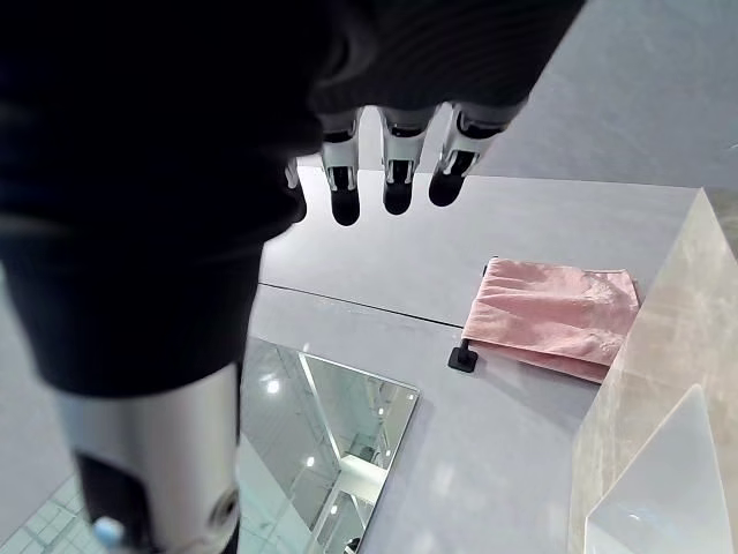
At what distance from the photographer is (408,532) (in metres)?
0.611

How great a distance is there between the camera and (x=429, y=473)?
0.673m

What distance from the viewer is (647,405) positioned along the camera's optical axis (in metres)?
0.339

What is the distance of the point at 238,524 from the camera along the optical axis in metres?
0.083

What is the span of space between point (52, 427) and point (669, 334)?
44.64 inches

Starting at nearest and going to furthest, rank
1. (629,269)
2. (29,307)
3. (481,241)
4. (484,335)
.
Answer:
(29,307) → (484,335) → (629,269) → (481,241)

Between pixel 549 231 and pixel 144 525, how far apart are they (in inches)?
52.20

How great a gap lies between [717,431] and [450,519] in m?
0.512

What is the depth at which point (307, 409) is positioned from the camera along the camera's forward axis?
0.857 metres

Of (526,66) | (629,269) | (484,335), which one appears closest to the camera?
(526,66)

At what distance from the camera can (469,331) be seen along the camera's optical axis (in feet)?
2.727

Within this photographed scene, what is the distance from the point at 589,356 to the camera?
0.718 m

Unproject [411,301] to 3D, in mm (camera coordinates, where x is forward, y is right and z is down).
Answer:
(1036, 152, 36)

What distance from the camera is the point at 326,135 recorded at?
0.120m

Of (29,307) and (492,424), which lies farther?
(492,424)

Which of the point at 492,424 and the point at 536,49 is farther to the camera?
the point at 492,424

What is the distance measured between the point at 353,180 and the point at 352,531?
0.695m

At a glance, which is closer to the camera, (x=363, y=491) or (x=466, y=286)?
(x=363, y=491)

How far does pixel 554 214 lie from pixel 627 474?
1.084m

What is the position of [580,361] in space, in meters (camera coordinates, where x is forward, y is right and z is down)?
(0.744, 0.471, 0.154)

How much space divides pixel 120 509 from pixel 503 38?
118mm

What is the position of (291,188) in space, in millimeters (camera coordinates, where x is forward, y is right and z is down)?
(68, -13, -20)

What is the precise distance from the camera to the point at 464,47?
0.221 feet
